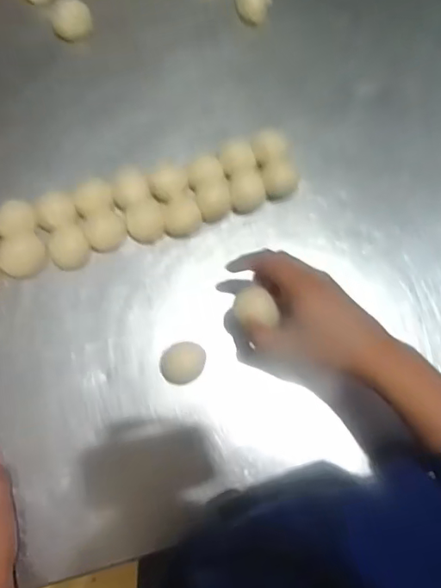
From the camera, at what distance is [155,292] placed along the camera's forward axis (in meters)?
0.548

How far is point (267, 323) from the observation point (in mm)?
466

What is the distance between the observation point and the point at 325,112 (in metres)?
0.596

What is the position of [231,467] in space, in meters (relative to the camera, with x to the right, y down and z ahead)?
(0.011, 0.168, 0.521)

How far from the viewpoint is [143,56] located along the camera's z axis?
0.586 m

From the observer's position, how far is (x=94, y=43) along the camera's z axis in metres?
0.584

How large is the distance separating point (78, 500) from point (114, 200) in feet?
0.969

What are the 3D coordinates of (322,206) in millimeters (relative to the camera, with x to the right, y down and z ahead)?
(110, -95, 565)

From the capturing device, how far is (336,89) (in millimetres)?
600

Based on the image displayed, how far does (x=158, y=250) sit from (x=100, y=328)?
0.325 feet

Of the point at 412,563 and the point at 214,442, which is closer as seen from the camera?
the point at 412,563

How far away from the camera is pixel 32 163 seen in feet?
1.862

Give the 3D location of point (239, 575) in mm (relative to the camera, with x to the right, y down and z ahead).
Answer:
(10, 148, 286)

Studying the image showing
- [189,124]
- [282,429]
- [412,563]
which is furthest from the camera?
[189,124]

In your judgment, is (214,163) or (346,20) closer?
(214,163)

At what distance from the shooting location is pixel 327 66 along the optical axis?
23.65 inches

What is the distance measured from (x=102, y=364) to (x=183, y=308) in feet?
0.319

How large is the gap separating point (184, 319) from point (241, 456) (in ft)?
0.478

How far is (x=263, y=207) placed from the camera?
1.834ft

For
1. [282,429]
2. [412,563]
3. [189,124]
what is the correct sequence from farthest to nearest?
[189,124] > [282,429] > [412,563]

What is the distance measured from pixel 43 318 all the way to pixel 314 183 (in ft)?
1.054

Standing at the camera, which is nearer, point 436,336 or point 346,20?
point 436,336

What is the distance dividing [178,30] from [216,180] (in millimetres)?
189
